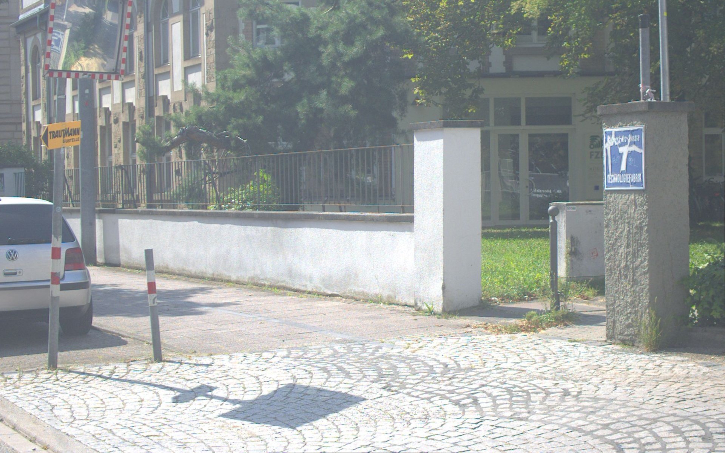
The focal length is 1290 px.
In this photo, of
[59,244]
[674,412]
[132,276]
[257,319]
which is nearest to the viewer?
[674,412]

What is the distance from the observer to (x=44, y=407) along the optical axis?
8969 mm

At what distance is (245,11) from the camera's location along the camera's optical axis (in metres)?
33.8

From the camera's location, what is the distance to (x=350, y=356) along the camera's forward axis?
1068cm

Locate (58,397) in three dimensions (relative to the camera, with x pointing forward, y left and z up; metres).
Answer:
(9.49, 2.21, -1.28)

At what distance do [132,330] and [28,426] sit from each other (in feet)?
15.3

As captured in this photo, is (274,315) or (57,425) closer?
(57,425)

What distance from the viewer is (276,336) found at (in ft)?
39.7

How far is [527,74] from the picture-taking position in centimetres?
3405

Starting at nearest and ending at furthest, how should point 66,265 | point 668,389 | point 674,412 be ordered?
point 674,412
point 668,389
point 66,265

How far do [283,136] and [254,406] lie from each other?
18909mm

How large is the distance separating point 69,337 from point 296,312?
2522 millimetres

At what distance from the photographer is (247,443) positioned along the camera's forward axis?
25.6 feet

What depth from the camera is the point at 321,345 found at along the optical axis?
11538 millimetres

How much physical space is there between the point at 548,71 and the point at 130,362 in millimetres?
24637

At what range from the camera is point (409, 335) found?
11831 mm

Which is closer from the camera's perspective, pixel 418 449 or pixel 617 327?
pixel 418 449

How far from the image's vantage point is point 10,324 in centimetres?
1209

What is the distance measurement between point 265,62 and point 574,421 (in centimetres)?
2078

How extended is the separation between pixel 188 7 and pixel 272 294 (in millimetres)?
21810

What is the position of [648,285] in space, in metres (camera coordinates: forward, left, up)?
(10.32, -2.30, -0.51)

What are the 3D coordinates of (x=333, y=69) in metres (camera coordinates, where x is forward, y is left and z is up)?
(27.38, 0.55, 3.20)

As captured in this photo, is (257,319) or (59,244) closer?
(59,244)
